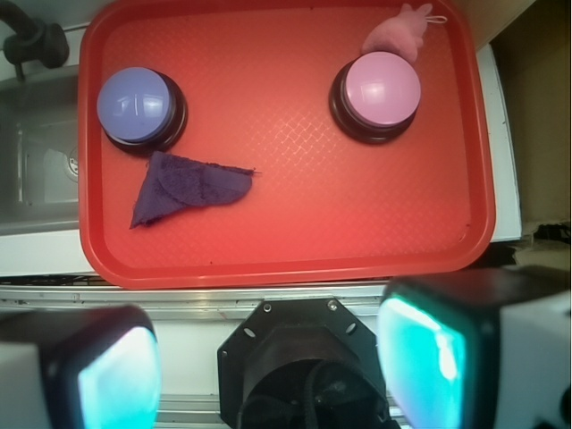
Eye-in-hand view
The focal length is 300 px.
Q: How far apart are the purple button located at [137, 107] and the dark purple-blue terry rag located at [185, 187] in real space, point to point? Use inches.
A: 3.3 in
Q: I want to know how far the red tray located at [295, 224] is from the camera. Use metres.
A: 0.287 m
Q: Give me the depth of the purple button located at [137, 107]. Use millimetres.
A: 259 mm
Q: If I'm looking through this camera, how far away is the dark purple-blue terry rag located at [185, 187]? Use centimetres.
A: 26.6 cm
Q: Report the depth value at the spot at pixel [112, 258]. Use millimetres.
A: 290 mm
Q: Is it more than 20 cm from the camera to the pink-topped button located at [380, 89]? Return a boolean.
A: true
